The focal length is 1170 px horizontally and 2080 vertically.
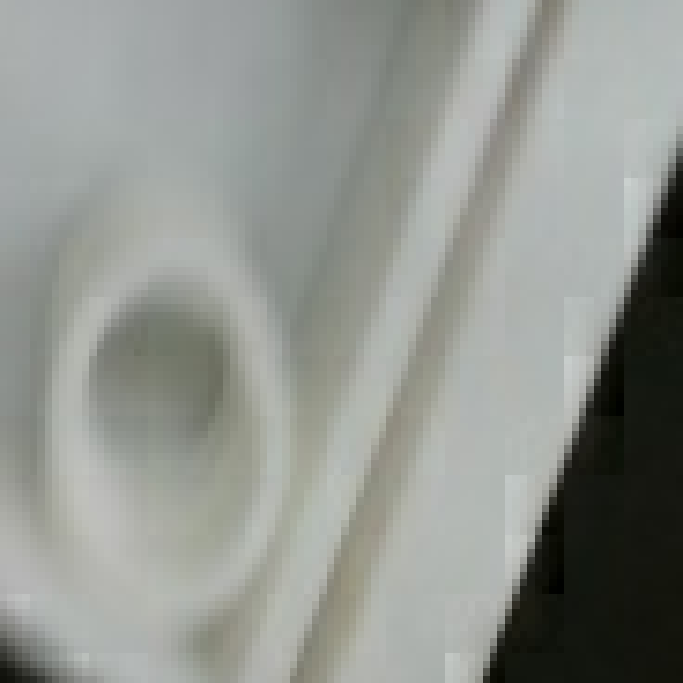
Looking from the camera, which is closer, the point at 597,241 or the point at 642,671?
the point at 597,241

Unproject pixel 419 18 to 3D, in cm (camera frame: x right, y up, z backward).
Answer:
(1.2, 2.8, -18.2)

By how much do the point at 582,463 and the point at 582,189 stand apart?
4.5 cm

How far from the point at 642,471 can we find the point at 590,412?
1.2 centimetres

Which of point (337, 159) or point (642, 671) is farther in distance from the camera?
point (642, 671)

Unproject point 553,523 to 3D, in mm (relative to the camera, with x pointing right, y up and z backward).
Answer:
(36, -18, -203)

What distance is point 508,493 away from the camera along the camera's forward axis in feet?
0.555

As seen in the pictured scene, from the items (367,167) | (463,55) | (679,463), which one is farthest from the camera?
(679,463)

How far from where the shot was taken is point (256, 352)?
0.528 feet

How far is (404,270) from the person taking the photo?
0.534 feet

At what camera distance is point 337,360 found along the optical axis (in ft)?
0.556

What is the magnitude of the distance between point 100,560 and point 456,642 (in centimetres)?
5.2

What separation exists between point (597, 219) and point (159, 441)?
65 mm

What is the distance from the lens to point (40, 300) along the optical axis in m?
0.177

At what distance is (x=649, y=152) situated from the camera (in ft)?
0.541

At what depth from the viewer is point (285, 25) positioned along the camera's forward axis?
17.9 cm

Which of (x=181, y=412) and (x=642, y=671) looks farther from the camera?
(x=642, y=671)

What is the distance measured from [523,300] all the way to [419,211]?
0.016 meters

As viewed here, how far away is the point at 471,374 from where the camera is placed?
0.542 feet

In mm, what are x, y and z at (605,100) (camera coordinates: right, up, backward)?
(36, 18, -163)

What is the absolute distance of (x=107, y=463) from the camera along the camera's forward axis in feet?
0.545

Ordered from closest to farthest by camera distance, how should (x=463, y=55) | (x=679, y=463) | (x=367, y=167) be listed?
(x=463, y=55) < (x=367, y=167) < (x=679, y=463)

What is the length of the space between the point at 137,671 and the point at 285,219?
4.7 cm
